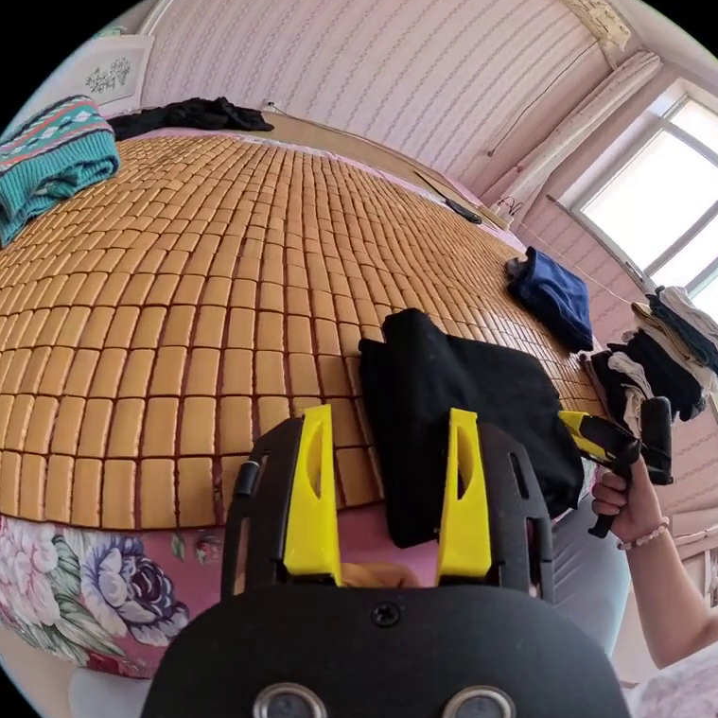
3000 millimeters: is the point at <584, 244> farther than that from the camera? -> no
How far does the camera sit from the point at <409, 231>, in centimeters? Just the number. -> 60.7
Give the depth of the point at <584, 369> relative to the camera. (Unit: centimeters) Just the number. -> 61.3
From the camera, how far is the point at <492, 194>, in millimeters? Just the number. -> 2090
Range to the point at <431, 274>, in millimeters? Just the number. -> 500
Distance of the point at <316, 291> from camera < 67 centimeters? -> yes
